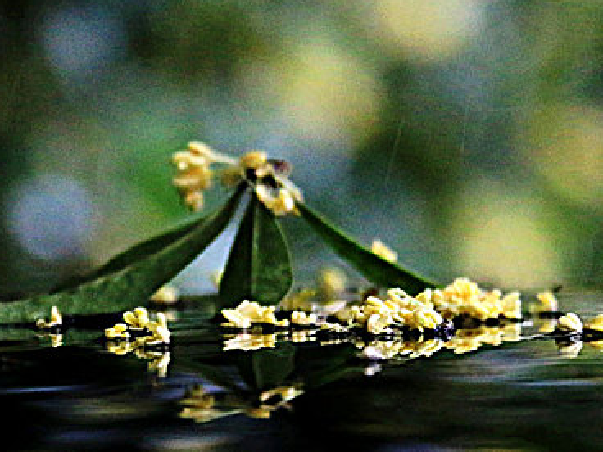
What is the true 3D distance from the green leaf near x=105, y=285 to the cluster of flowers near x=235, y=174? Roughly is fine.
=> 3 centimetres
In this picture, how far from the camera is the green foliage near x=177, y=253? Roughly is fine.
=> 36 centimetres
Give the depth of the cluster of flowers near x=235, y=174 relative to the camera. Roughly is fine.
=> 36 centimetres
